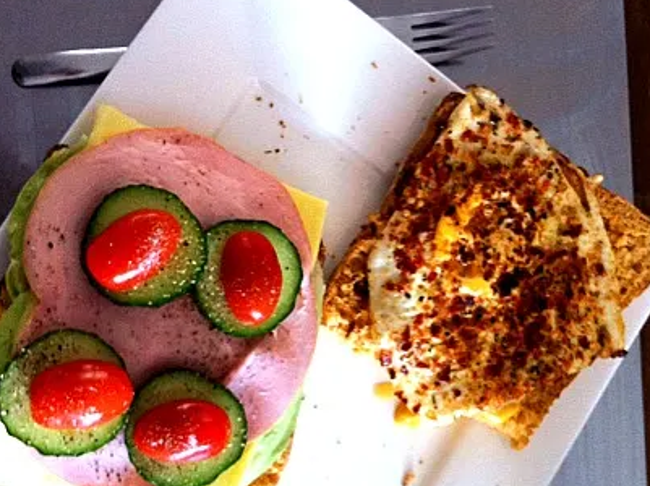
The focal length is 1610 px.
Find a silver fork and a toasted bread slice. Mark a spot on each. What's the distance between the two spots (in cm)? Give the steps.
Silver fork: at (407, 28), depth ≈ 65.3 cm
Toasted bread slice: at (620, 230), depth ≈ 63.9 cm
Difference in the image plane ≈ 11.8 cm
Depth difference = 65.3 − 63.9 = 1.4 cm
Distance = √(difference in the image plane² + depth difference²) = √(11.8² + 1.4²) = 11.9 cm
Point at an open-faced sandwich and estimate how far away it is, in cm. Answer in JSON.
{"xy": [490, 271], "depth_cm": 60.3}
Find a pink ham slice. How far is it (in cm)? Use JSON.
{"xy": [177, 318], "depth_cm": 56.2}
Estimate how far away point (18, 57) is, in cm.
62.9
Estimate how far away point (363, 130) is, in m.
0.63
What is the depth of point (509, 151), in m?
0.61
